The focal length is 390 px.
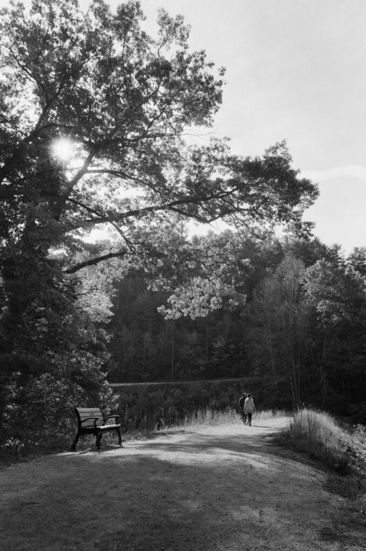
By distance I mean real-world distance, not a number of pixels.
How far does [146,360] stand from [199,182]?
45.3m

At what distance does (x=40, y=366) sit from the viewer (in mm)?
9141

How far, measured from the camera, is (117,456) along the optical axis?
673 centimetres

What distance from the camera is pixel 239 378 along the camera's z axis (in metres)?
47.7

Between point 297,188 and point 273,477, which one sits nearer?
point 273,477

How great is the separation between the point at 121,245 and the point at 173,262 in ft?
7.69

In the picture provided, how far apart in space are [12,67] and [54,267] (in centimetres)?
696

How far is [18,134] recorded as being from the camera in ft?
31.8

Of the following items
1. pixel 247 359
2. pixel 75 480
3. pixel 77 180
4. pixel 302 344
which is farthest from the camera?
pixel 247 359

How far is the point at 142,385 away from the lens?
37.2 meters

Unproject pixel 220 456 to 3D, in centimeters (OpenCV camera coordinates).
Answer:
(65, 318, 689)

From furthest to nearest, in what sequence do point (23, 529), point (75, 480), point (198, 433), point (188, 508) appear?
point (198, 433) > point (75, 480) > point (188, 508) > point (23, 529)

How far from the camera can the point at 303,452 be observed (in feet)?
26.5

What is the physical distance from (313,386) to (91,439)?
31834mm

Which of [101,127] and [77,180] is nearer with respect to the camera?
[101,127]

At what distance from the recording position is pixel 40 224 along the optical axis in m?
8.67

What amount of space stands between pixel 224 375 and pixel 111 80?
45.6m

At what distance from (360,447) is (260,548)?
1142 centimetres

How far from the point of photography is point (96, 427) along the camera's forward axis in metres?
7.81

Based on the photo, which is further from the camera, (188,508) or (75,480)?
(75,480)

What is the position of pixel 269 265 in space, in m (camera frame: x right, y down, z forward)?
(14.34, -1.75, 65.25)

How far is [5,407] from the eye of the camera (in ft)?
36.3

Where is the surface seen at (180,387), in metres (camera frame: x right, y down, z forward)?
(-0.27, 11.28, 39.41)
